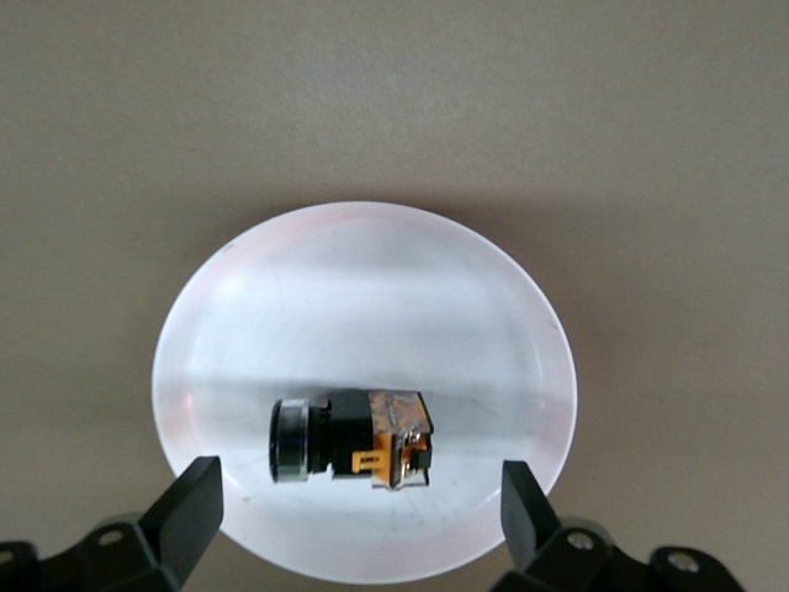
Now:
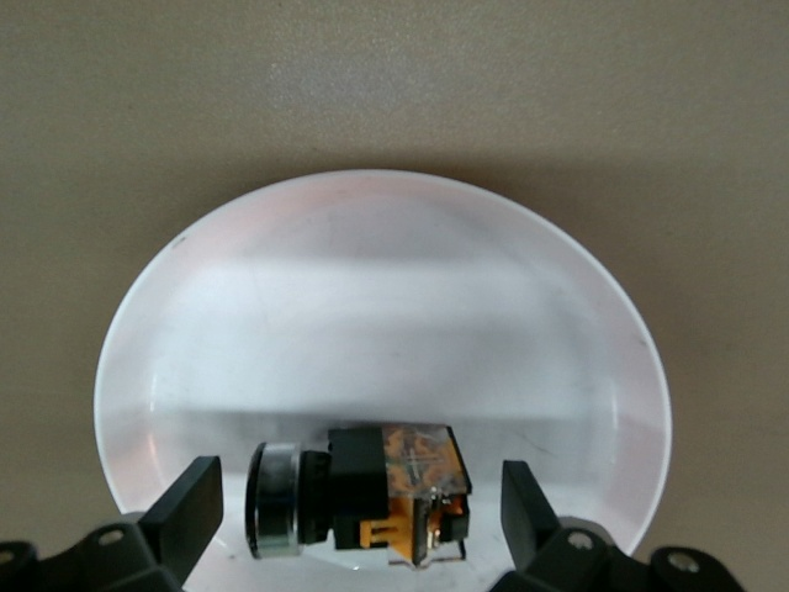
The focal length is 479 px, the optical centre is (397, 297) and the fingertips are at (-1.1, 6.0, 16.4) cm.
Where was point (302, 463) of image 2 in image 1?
[310, 413]
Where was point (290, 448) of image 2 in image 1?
[301, 403]
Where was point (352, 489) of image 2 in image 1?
[346, 430]
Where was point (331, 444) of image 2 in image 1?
[330, 403]
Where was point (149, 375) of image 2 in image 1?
[191, 350]
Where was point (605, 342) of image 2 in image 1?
[532, 329]
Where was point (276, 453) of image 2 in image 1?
[291, 405]
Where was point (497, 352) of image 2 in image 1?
[455, 335]
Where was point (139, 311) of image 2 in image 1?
[192, 300]
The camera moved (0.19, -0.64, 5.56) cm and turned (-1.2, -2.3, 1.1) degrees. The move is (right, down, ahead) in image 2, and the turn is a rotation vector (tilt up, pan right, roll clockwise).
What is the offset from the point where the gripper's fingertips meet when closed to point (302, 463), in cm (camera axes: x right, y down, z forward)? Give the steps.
Match in image 1: (310, 413)
Lens distortion: small
Corrected for the turn = (310, 413) rotated by (1.2, 2.3, -1.1) degrees = (332, 403)
Shift in y = 403 - 463 = -60 px
Pixels from centre = 403 - 297 = 106 px
Depth = (focal length × move down - pixels from centre × move ahead) / shift = (479 × (-0.64) - 106 × 5.56) / (-60) = (-306.56 - 589.36) / (-60) = -895.92 / (-60) = 14.9 cm
Right of the camera = (x - centre x) × depth / focal length = (302 - 397) × 14.9 / 479 = -3.0 cm
Down from the camera = (y - centre y) × depth / focal length = (463 - 297) × 14.9 / 479 = 5.2 cm
Offset = (right, down, depth) - fingertips = (-3.0, 5.2, 14.9) - (-1.1, 6.0, 16.4) = (-1.9, -0.8, -1.5) cm
Between the fingers? yes
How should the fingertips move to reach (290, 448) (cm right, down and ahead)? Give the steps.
Match in image 1: (301, 403)
Lens distortion: small
Corrected for the turn = (301, 403) rotated by (1.2, 2.3, -1.1) degrees = (323, 393)
Shift in y = 393 - 448 = -55 px
Pixels from centre = 393 - 297 = 96 px
Depth = (focal length × move down - pixels from centre × move ahead) / shift = (479 × (-0.64) - 96 × 5.56) / (-55) = (-306.56 - 533.76) / (-55) = -840.32 / (-55) = 15.3 cm
Right of the camera = (x - centre x) × depth / focal length = (290 - 397) × 15.3 / 479 = -3.4 cm
Down from the camera = (y - centre y) × depth / focal length = (448 - 297) × 15.3 / 479 = 4.8 cm
Offset = (right, down, depth) - fingertips = (-3.4, 4.8, 15.3) - (-1.1, 6.0, 16.4) = (-2.3, -1.2, -1.1) cm
Between the fingers? maybe
